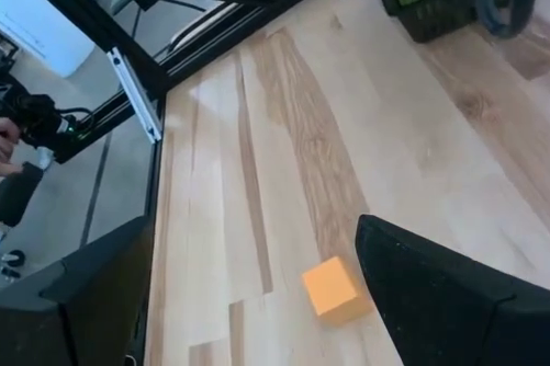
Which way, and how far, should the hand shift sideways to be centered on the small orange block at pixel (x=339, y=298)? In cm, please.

right by 6.1 centimeters

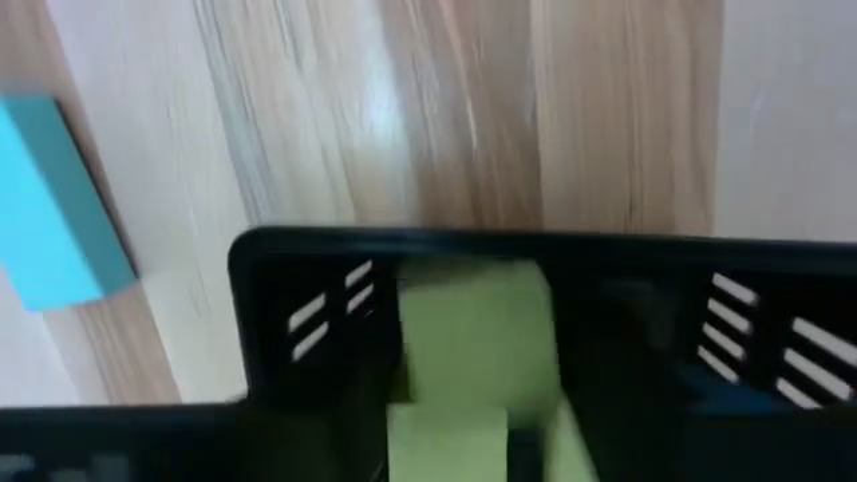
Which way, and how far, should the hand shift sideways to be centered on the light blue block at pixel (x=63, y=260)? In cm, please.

left by 12.0 centimeters

